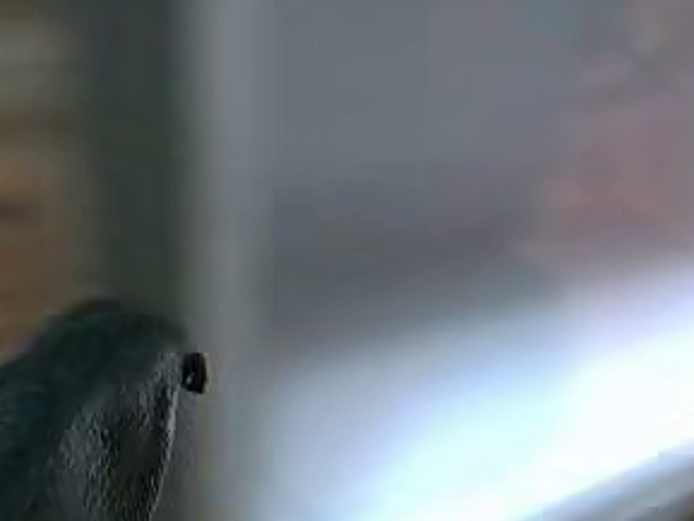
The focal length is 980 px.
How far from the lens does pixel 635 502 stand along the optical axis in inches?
13.79

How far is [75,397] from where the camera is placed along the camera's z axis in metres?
0.078

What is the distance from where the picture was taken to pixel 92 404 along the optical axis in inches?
3.12

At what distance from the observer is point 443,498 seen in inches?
12.77
